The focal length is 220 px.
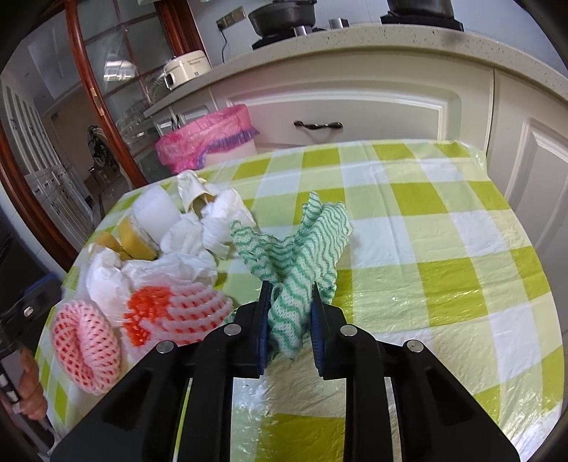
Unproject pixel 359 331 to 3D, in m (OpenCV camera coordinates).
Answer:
(0.028, 0.036, 0.073)

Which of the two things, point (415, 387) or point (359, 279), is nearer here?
point (415, 387)

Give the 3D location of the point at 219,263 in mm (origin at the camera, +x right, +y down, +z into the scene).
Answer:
(-67, 29, 214)

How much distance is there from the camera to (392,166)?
0.846 ft

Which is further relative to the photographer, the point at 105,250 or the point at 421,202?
the point at 421,202

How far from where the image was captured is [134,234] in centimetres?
21.5

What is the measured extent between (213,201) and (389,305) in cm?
18.7

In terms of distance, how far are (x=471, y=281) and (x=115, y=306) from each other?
1.027 ft

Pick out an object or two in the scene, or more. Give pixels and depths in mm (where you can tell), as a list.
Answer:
- bin (209, 142): 401 mm
- white rice cooker (186, 68): 883 mm
- green-and-white wavy-patterned cloth (305, 241): 126 mm
- ring-shaped pink net (87, 351)
- table (444, 249): 157 mm

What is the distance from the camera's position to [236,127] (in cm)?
42.8

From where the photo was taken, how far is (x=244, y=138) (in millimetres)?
456

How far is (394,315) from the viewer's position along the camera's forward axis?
0.136m

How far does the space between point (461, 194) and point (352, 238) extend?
0.153m

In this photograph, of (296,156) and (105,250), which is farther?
(296,156)

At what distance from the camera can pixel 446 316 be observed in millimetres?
120

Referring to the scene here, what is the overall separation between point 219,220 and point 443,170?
0.284 meters

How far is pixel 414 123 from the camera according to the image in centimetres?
30.9

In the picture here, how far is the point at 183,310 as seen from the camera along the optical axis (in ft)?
0.401
